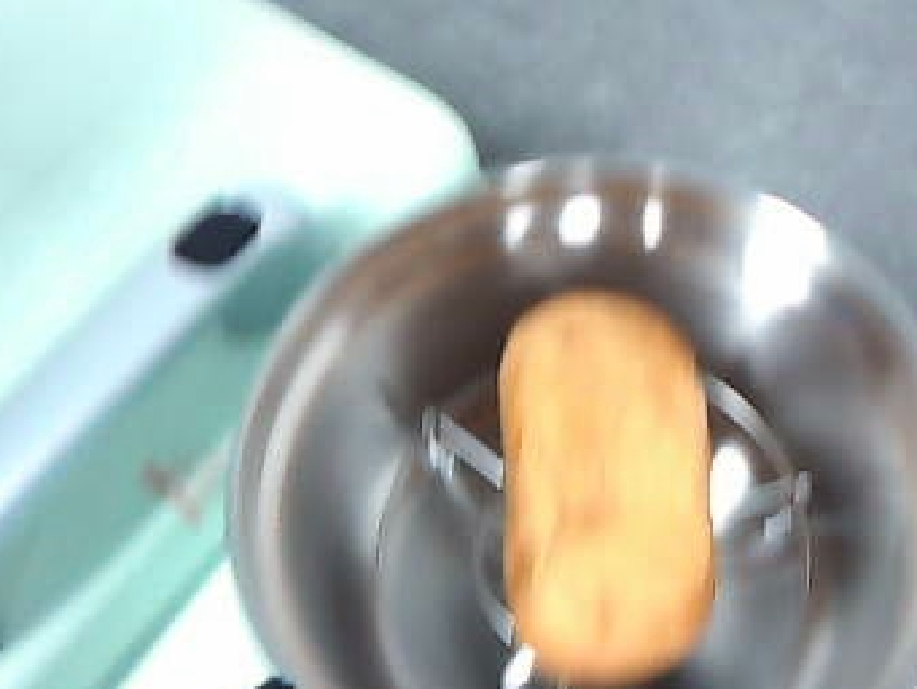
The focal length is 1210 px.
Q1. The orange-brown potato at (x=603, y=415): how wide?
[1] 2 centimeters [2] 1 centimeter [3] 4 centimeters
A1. [3] 4 centimeters

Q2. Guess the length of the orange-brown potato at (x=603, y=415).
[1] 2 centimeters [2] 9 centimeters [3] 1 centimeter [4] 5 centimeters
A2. [2] 9 centimeters

